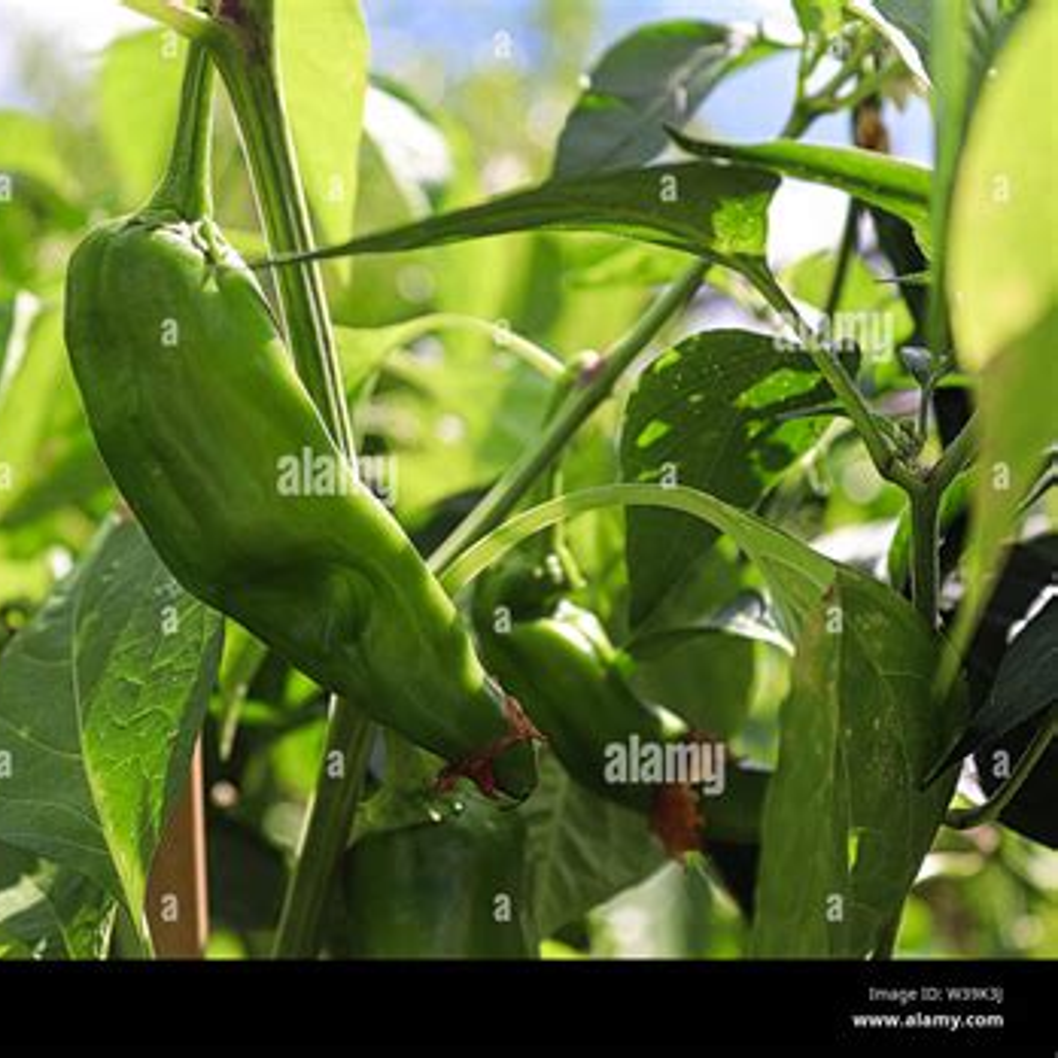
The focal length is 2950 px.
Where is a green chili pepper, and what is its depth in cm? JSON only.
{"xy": [262, 478], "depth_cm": 53.1}
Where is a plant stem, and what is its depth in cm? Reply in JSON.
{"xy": [284, 208], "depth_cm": 56.6}
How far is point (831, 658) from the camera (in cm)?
54.2
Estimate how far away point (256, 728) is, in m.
0.820
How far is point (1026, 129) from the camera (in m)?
0.366
